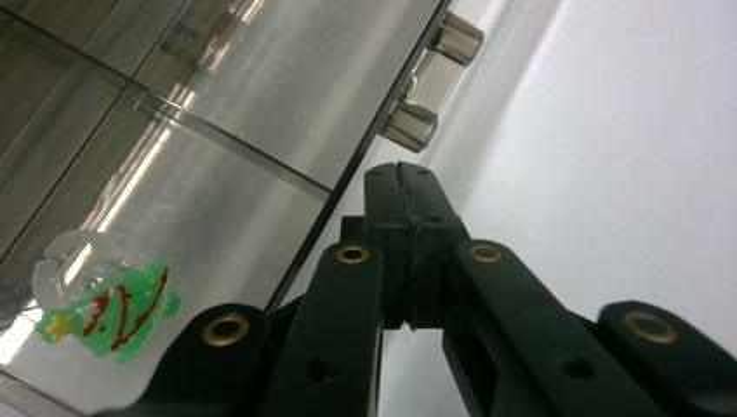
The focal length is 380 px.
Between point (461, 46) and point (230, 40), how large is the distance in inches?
3.68

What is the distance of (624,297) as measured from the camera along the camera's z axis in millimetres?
127

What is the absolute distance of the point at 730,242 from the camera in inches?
5.13

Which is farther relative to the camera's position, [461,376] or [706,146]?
[706,146]

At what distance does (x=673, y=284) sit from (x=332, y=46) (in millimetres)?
147

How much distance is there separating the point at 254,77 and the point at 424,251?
0.321 ft

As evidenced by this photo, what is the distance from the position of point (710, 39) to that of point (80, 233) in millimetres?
240

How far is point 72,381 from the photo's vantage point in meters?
0.120

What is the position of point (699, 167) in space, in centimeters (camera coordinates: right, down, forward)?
(11.9, -1.5, 13.5)

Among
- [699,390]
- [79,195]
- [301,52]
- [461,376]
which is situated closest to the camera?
[699,390]

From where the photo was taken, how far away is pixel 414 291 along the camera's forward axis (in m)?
0.083

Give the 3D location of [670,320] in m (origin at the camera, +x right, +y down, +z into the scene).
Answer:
(0.048, 0.018, 0.060)

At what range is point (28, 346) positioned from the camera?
12.2 cm

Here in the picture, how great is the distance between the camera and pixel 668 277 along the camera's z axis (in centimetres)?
12.8

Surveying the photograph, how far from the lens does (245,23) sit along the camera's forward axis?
0.143 metres

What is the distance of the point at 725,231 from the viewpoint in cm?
13.1

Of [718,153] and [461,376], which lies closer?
[461,376]
